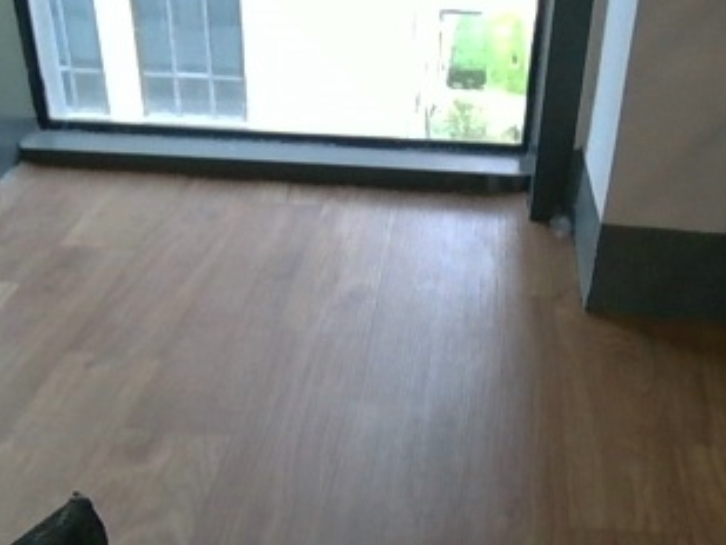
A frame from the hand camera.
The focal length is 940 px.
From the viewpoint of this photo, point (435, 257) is one hundred twenty-five centimetres away.
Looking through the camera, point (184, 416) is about ninety-four centimetres away.
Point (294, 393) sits ninety-eight centimetres from the camera.
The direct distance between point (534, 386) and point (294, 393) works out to twenty-five centimetres.
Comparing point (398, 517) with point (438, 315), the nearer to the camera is point (398, 517).
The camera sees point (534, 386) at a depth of ninety-nine centimetres.
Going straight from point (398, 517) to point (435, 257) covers fifty centimetres.
